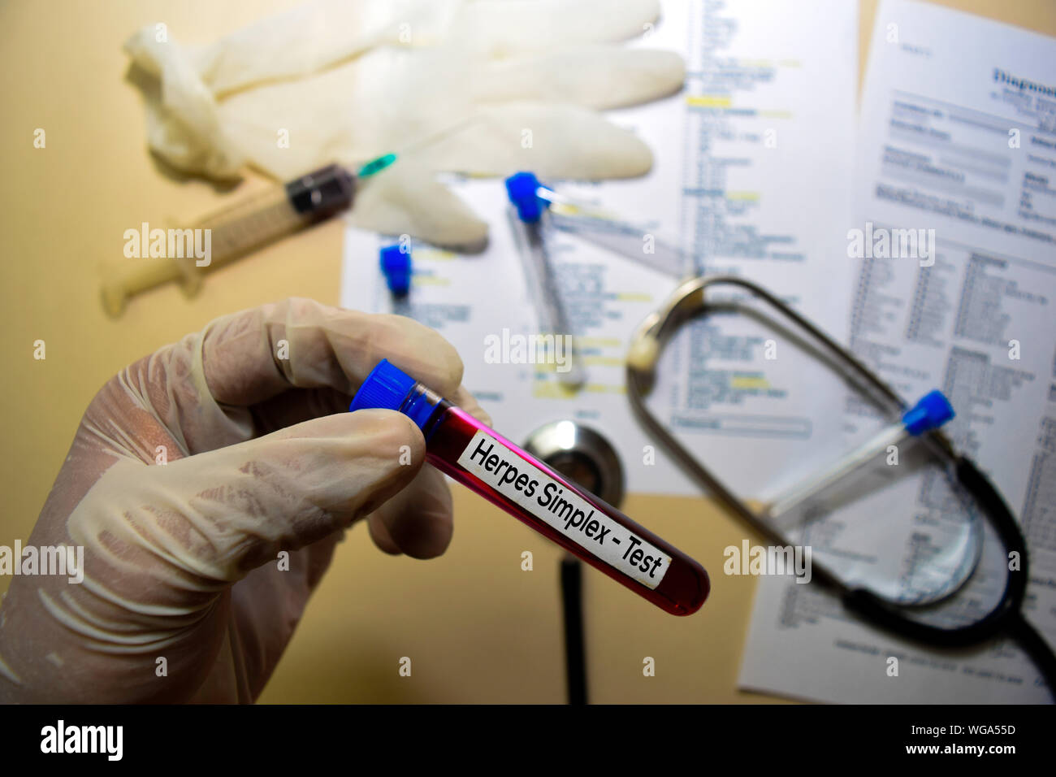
### how long the syringe at [238, 231] is?
[A] 14 centimeters
[B] 20 centimeters
[A] 14 centimeters

### Let's figure out how wide the white label on tube at [564, 510] is.
1 centimeter

### Which is greater in size, the white label on tube at [564, 510] or the blue capped test tube at [864, 454]?
[A] the blue capped test tube
[B] the white label on tube
[A] the blue capped test tube

### Does the blood sample test tube at [538, 496] have a width larger than 3 centimeters?
[A] Yes
[B] No
[B] No

### the syringe at [238, 231] how wide
[A] 4 centimeters
[B] 1 centimeter
[C] 7 centimeters
[D] 2 centimeters
[D] 2 centimeters

